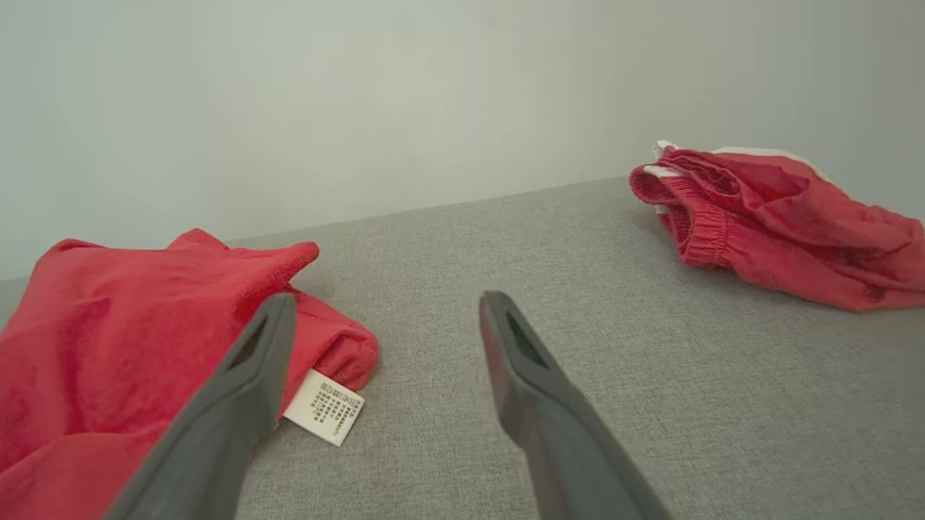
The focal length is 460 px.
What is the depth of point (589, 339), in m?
0.252
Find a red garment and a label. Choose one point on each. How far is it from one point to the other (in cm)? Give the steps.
Red garment: pixel (762, 220), depth ≈ 24.2 cm
Label: pixel (325, 407), depth ≈ 22.6 cm
Gap across the image ≈ 25.1 cm
Depth gap = 24.2 - 22.6 = 1.6 cm
Total distance = √(gap across the image² + depth gap²) = √(25.1² + 1.6²) = 25.2 cm
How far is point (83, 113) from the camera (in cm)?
58.1
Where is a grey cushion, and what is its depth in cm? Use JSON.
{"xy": [803, 416], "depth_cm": 19.7}
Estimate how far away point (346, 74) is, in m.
0.566
